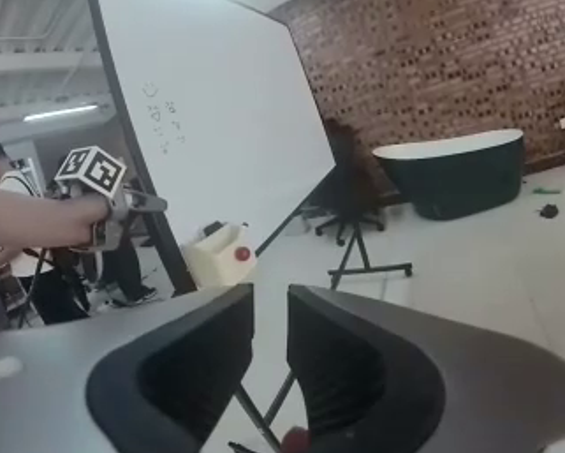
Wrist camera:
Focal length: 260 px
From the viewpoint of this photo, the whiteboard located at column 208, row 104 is 64.4 centimeters away.
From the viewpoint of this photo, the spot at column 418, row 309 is 138.2 centimeters away.
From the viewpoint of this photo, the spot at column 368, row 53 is 208.8 centimeters away.
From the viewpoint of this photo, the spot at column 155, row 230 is 49.9 centimeters away.
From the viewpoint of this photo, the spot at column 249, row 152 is 77.8 centimeters away.
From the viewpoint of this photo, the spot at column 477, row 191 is 179.2 centimeters away.
